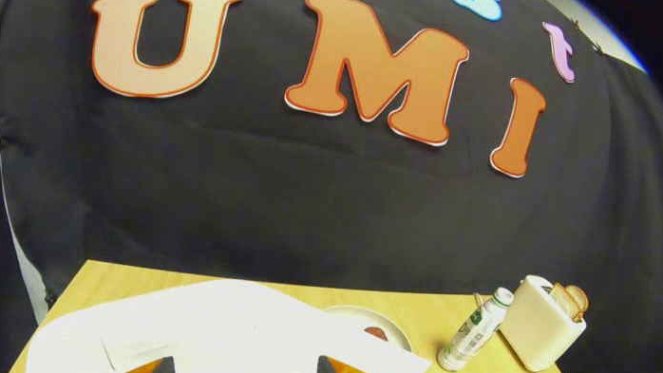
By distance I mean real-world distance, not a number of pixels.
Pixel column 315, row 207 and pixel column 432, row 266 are 37.9 cm apart.
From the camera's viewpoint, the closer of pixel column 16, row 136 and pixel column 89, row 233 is pixel column 16, row 136.
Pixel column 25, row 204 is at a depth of 47.4 cm.
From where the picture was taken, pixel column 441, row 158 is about 65.6 cm away.
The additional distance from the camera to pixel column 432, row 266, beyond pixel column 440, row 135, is 12.8 cm.
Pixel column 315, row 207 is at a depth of 64.2 cm.
